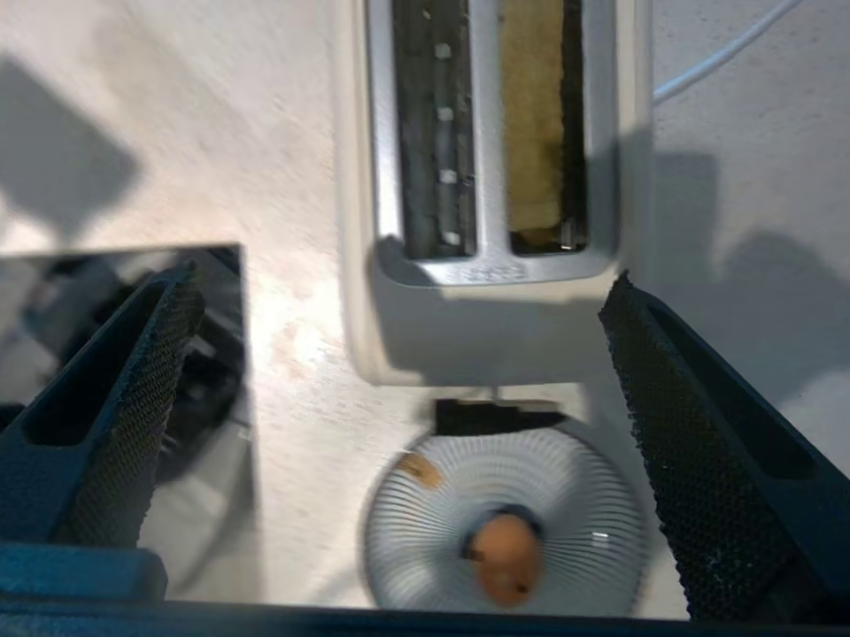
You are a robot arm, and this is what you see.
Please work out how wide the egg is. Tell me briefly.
Best guess: 49 millimetres.

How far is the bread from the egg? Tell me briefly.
~267 millimetres

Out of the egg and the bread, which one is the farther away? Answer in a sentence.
The egg sits farther back.

